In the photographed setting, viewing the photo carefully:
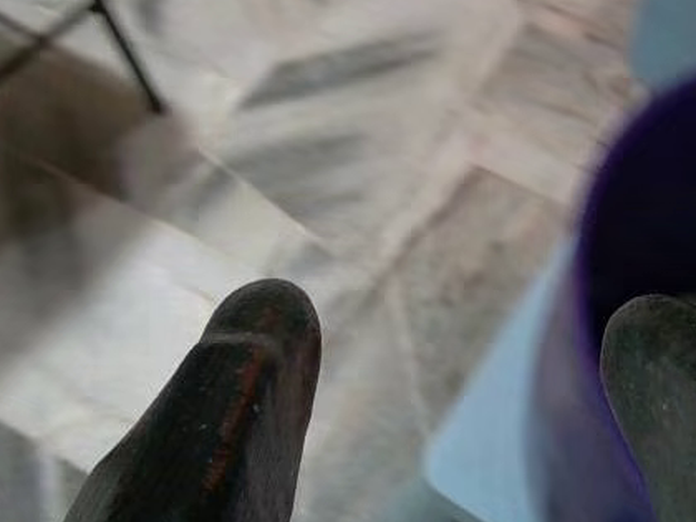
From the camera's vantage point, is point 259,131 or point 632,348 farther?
point 259,131

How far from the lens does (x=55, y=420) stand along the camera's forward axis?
2.828ft

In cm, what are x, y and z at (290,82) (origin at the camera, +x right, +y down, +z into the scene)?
(-9.1, -29.0, 110.6)

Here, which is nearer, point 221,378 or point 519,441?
point 221,378

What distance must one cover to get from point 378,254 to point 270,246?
150mm

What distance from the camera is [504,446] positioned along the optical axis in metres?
0.512

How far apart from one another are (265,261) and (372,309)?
0.162 m

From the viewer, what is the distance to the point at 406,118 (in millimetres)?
1057

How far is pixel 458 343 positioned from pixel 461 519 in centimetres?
36.8

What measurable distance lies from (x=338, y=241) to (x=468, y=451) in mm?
482

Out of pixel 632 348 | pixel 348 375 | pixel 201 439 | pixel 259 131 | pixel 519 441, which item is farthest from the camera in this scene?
pixel 259 131

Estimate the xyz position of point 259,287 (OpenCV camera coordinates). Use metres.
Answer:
(-0.013, 0.004, 0.102)

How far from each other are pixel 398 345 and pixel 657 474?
2.605 ft

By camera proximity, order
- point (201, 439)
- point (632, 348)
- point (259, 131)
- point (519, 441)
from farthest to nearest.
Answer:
point (259, 131), point (519, 441), point (632, 348), point (201, 439)

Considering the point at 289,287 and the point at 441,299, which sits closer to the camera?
the point at 289,287

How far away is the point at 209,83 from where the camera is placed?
111.0cm

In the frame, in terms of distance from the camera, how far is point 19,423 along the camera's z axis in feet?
2.839

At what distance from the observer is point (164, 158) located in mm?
1035

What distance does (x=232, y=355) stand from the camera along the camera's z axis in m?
0.074

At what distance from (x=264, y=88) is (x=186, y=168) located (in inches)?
7.45

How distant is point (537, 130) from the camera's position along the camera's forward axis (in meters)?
1.038

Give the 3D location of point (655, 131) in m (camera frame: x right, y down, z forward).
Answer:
(0.149, -0.063, 0.315)

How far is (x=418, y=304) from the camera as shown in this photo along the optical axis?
90.1cm
